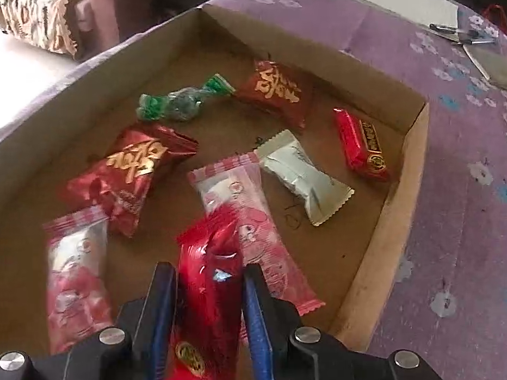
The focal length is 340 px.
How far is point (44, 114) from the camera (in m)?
0.19
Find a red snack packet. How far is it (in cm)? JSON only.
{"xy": [206, 312], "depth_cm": 10.3}
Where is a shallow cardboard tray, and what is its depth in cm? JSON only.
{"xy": [396, 192], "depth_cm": 17.7}
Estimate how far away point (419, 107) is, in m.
0.20
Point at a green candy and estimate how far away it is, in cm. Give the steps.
Location: (179, 100)
Opposite edges: (137, 115), (234, 88)
Size in the image = √((234 − 137)² + (115 − 88)²) = 101 px
Actual size ≈ 6.9 cm
Depth = focal length × actual size / size in the image = 340 × 6.9 / 101 = 23.2 cm
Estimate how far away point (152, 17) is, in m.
1.31
